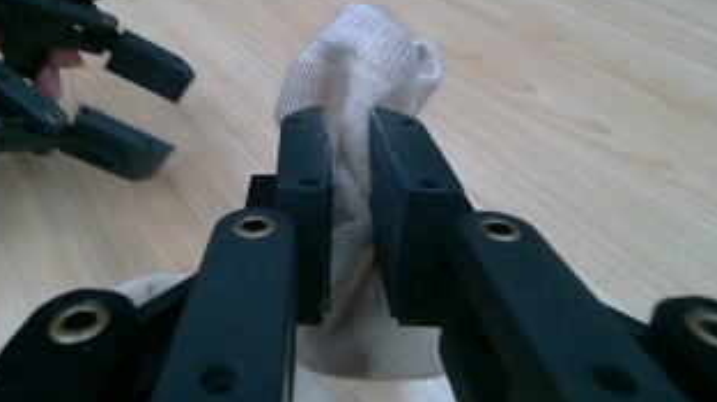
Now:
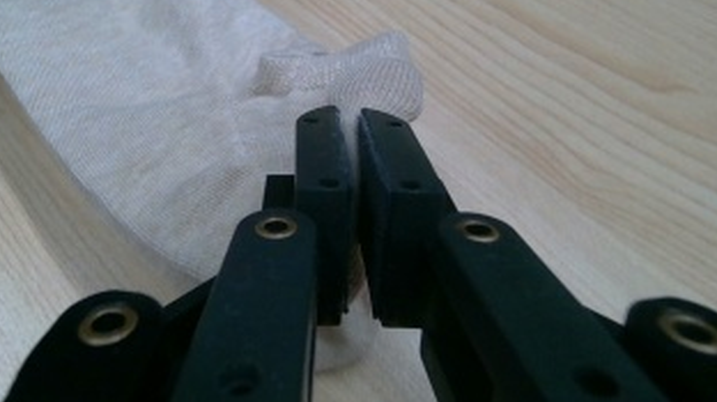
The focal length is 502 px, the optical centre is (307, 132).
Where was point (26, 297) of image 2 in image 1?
out of view
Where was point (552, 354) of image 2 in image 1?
on the gripper
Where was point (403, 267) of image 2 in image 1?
on the gripper
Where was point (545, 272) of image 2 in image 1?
on the gripper
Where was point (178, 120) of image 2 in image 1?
out of view
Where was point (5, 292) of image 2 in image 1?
out of view
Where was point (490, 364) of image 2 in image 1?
on the gripper
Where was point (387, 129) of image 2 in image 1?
on the gripper
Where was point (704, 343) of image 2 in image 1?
on the gripper
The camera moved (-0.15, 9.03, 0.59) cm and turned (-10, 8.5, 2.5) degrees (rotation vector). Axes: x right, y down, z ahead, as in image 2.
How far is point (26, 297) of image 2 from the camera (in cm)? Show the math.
Same point in image 1: out of view, so can't triangulate
Estimated depth ≈ 13.9 cm
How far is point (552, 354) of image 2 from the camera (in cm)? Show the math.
Same point in image 1: it moves with the camera, so can't triangulate
Estimated depth ≈ 4.9 cm
